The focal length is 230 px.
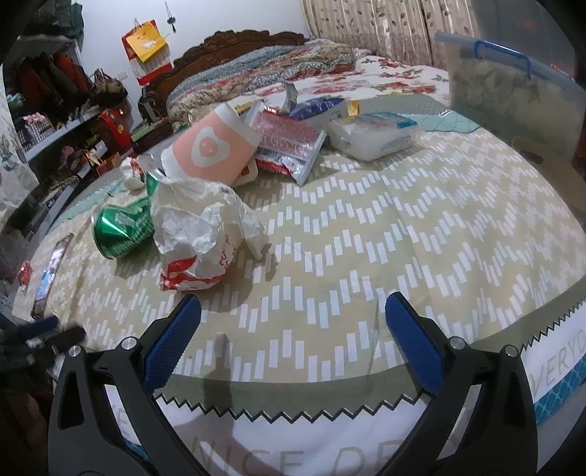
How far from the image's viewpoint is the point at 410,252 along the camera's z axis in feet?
0.45

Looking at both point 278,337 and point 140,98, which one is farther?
point 140,98

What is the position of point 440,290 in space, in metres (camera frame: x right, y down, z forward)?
(0.089, 0.034, 0.113)

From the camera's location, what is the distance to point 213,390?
0.10 m

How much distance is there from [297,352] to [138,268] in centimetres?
17.0

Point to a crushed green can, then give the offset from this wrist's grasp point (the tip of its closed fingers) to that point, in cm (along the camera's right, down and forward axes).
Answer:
(123, 229), offset (-15.4, -4.2, 3.2)

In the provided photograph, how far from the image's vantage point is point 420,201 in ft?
0.55

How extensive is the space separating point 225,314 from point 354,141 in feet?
0.65

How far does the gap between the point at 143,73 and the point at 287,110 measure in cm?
236.5

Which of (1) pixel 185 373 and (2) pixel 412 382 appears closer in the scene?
(2) pixel 412 382

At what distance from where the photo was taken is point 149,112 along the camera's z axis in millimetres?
1623

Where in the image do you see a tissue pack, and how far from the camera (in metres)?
(374, 134), 0.204 metres

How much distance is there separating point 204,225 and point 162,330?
0.220ft

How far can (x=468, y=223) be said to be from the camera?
0.14 meters

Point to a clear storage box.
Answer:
[513, 99]

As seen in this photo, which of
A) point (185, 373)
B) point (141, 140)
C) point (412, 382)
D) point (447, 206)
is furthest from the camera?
point (141, 140)

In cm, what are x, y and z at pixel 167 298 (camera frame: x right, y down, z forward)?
(-9.8, 4.9, 15.1)

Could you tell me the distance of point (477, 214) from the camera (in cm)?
14.5

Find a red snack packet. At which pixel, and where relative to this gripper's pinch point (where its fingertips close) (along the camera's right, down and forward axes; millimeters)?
(289, 147), offset (-5, -124, 83)

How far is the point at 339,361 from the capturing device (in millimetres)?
103

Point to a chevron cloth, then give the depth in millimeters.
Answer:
(366, 234), 156 millimeters

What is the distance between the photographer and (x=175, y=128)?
45.69 inches

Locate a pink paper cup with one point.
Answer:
(212, 148)
